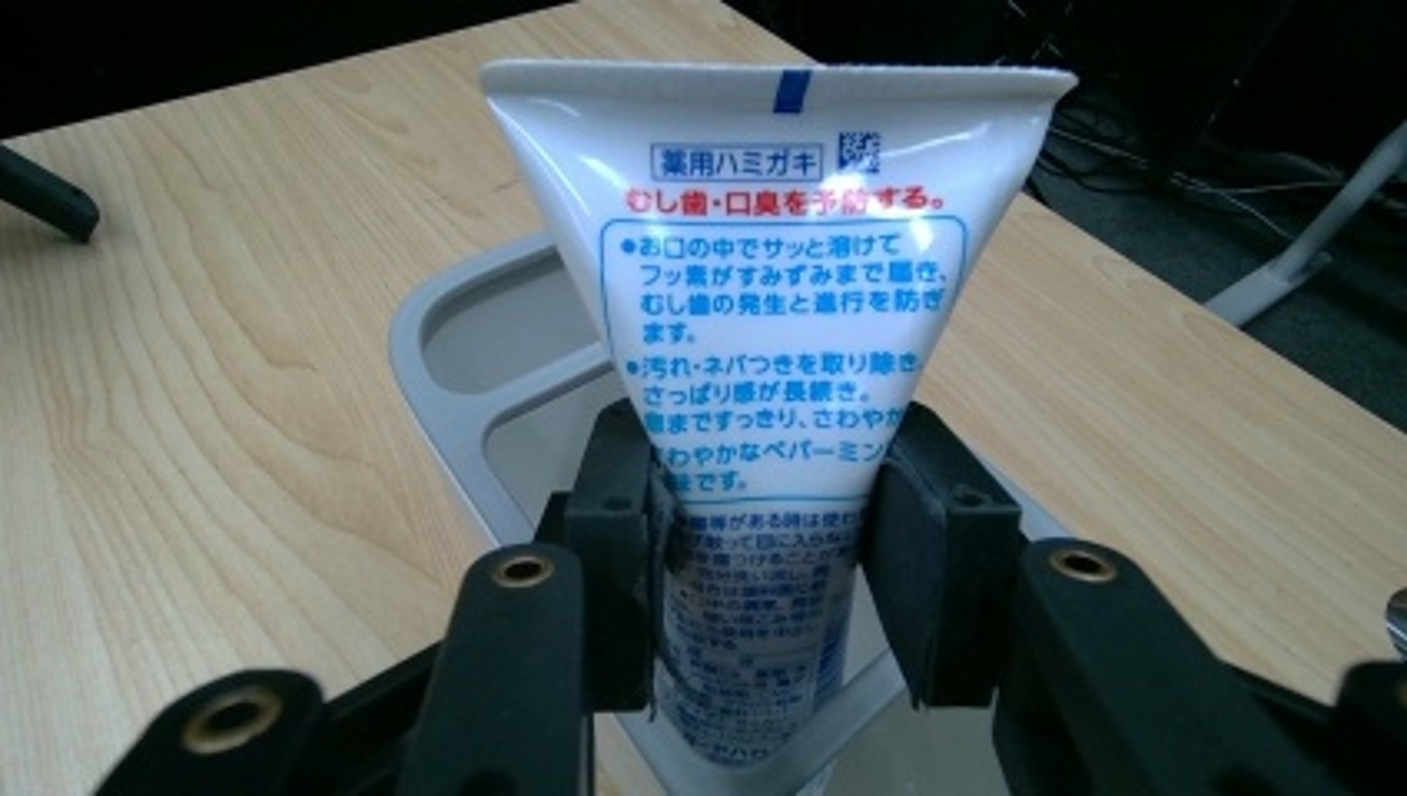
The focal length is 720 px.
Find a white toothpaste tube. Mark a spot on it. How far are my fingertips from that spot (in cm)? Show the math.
Where the fingertips would meet: pixel (759, 439), depth ≈ 11.2 cm
White toothpaste tube: pixel (774, 200), depth ≈ 7.8 cm
Ahead = object depth - fingertip depth = 7.8 - 11.2 = -3.4 cm
Right of the fingertips ≈ -0.1 cm
Down from the fingertips ≈ -2.8 cm
Distance = sqrt(ahead^2 + right^2 + down^2) = sqrt((-3.4)^2 + (-0.1)^2 + (-2.8)^2) = 4.4 cm
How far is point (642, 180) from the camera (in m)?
0.08
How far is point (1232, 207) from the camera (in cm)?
151.6
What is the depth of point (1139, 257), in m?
1.42
